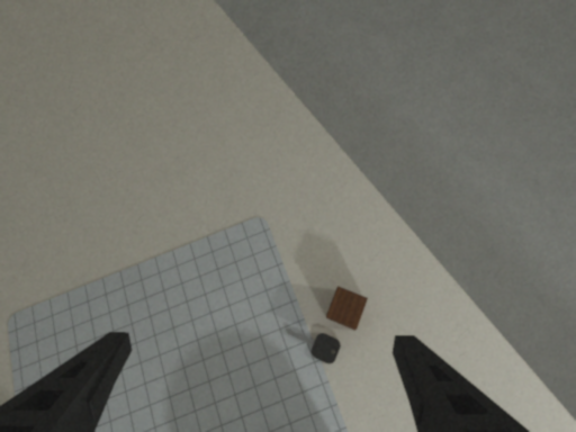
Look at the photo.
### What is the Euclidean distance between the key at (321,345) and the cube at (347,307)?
Just about 5cm.

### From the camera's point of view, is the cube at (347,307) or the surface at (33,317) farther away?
The surface at (33,317) is more distant.

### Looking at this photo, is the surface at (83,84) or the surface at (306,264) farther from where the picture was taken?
That's the surface at (83,84).

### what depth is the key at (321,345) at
Maybe 36cm.

